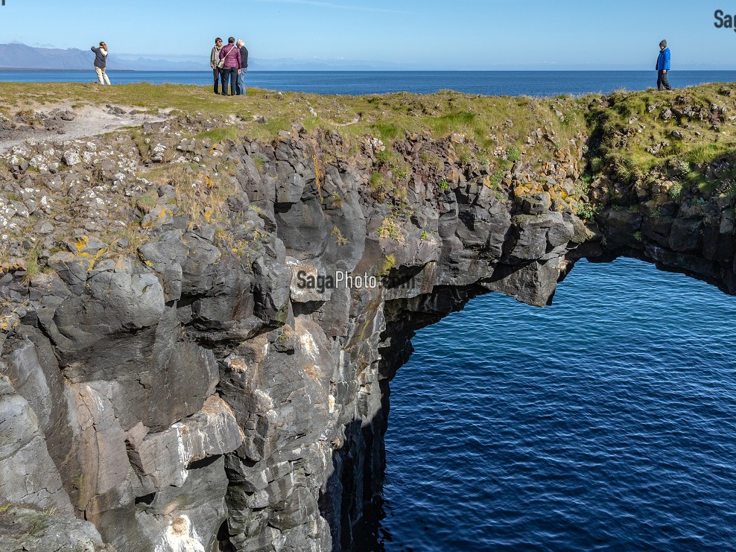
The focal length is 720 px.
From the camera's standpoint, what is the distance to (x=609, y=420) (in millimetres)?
48309

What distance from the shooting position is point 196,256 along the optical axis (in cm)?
2352

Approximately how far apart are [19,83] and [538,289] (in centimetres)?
2981

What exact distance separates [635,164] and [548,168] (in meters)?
4.80

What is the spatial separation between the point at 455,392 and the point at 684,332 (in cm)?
2257

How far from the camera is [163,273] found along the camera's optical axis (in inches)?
874

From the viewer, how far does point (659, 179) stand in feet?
131

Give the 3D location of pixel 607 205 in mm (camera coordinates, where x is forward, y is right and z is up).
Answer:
(41534, 13719, 4011)

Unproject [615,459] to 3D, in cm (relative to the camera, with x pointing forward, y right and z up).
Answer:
(4418, 1514, -1121)

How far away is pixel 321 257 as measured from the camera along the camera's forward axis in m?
33.0

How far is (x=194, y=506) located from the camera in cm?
2643

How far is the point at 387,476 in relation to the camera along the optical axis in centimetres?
4586

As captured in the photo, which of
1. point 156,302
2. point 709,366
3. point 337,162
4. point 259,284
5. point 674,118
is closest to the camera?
point 156,302

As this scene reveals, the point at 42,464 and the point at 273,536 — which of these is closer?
the point at 42,464

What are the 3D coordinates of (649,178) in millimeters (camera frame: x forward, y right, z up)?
(40298, 15609, 5417)

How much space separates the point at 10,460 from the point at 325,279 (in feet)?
50.5

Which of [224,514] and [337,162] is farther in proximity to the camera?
[337,162]

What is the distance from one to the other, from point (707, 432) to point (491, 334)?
2180 cm

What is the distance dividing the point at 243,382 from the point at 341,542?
55.2ft

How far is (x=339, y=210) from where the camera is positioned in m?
33.5

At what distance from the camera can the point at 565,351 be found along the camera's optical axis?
59466 mm

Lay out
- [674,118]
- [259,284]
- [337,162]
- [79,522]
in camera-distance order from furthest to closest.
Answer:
[674,118] → [337,162] → [259,284] → [79,522]

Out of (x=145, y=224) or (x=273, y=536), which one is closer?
(x=145, y=224)
